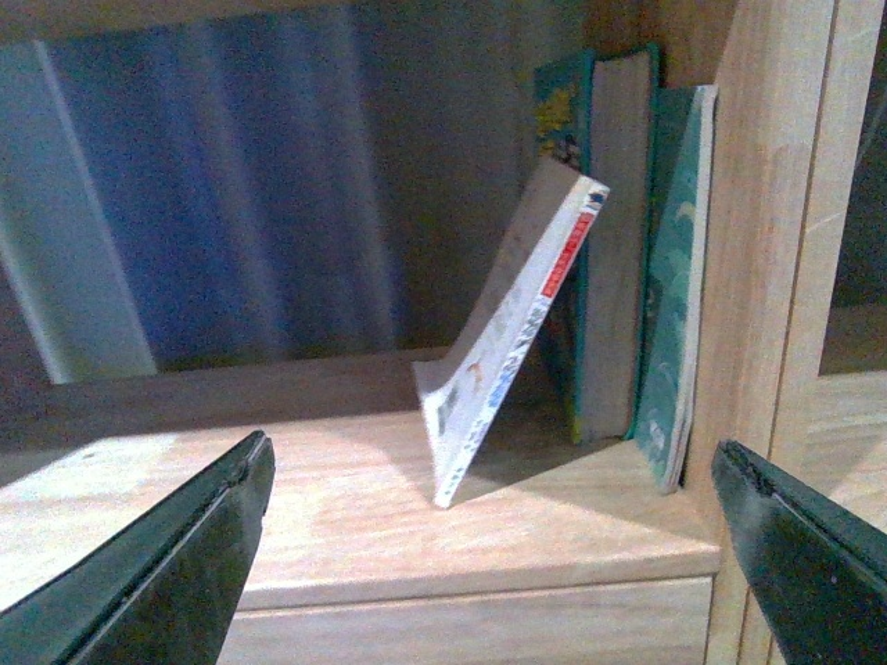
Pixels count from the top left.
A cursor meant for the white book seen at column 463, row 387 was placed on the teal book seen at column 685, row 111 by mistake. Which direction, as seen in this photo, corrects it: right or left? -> left
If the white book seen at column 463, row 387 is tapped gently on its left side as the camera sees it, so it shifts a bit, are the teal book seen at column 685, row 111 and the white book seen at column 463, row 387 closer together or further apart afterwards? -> closer together
